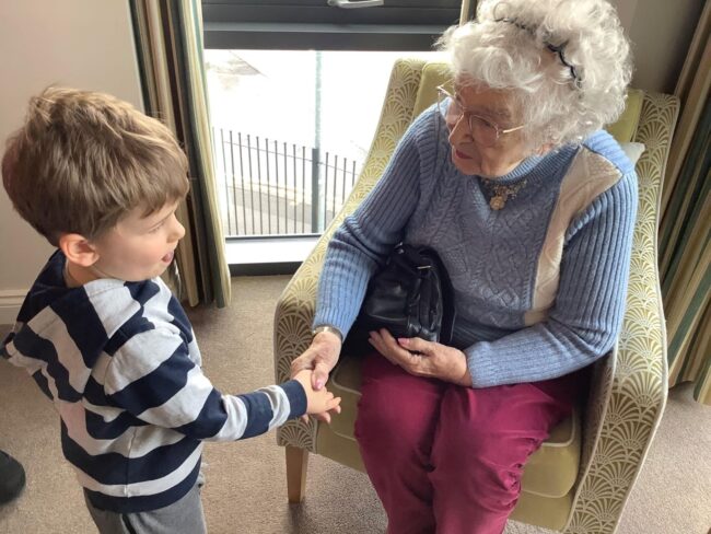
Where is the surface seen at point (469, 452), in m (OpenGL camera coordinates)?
(0.19, -0.32, -1.12)

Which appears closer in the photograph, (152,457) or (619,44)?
(152,457)

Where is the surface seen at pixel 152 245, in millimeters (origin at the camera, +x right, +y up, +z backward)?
(-261, 27, -848)

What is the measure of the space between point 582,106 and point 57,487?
1.42 m

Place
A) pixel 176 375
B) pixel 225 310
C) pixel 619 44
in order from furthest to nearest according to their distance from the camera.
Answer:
pixel 225 310 → pixel 619 44 → pixel 176 375

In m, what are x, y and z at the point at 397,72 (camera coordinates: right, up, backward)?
(0.10, 0.47, -1.61)

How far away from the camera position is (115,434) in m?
0.91

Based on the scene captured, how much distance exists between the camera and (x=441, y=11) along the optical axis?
2064mm

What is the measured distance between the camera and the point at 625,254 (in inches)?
45.3

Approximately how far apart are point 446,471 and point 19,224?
1.46m

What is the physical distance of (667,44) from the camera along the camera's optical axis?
5.28 ft

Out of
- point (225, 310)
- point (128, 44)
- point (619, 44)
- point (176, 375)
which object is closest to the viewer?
point (176, 375)

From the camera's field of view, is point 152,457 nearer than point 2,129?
Yes

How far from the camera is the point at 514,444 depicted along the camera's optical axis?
44.6 inches

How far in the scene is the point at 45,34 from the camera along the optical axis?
1.65 metres

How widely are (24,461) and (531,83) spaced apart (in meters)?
1.45

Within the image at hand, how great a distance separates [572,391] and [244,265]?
4.52ft

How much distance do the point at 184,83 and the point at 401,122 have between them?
0.60 meters

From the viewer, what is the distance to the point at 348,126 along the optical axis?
94.5 inches

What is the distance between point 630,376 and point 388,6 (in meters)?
1.40

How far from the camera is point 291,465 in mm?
1481

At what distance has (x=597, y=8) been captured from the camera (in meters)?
1.11

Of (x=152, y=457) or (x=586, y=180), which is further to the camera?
(x=586, y=180)
